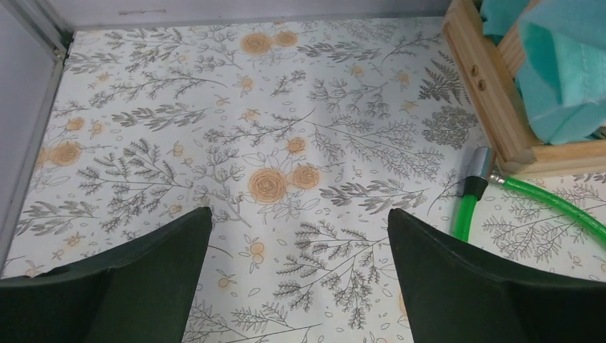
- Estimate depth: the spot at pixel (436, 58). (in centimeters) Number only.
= 40.0
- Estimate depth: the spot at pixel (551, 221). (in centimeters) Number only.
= 31.0
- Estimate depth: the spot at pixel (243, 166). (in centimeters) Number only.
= 32.7
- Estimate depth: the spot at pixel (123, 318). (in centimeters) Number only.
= 7.7
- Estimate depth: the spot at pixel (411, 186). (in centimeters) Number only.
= 32.2
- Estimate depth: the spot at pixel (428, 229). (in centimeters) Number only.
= 11.1
